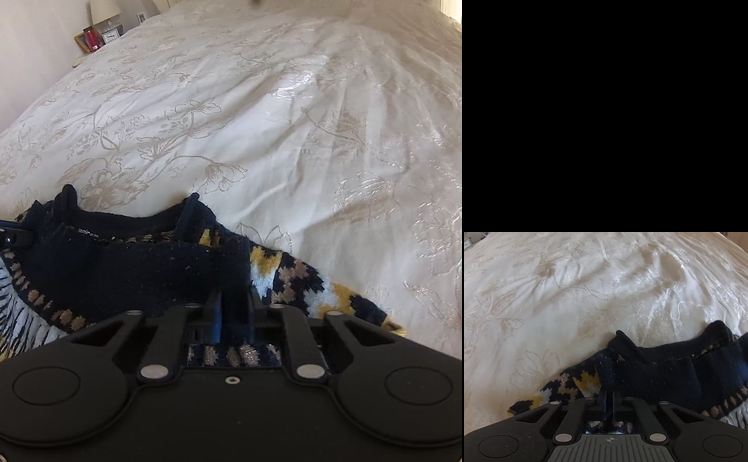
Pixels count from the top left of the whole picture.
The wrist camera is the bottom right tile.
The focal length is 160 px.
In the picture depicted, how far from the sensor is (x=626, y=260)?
1.012 feet

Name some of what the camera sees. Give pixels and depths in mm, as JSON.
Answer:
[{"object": "small knitted sweater", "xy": [655, 376], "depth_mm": 147}, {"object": "cream bedspread", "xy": [590, 286], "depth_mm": 238}]

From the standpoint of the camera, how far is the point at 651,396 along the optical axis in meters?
0.134

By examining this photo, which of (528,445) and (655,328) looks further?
(655,328)

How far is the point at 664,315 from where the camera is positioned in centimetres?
21.3

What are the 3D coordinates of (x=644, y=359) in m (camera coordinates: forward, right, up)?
(0.163, 0.040, -0.013)

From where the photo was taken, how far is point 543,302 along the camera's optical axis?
8.44 inches

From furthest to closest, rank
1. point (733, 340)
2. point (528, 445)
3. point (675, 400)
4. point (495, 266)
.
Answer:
point (495, 266) > point (733, 340) > point (675, 400) > point (528, 445)

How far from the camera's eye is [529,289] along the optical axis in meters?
0.234

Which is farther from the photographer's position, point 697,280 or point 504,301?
point 697,280

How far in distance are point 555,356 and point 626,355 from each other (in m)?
0.075

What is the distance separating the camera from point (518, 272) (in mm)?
274

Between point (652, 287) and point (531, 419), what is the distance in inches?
10.02

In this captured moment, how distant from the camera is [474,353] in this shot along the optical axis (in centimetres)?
16.1

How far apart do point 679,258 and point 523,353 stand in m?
0.408

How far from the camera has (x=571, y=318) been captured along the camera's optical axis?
0.198 metres

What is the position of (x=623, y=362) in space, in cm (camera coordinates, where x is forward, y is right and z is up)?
(15.8, 1.7, -1.5)

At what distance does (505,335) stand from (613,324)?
140 millimetres
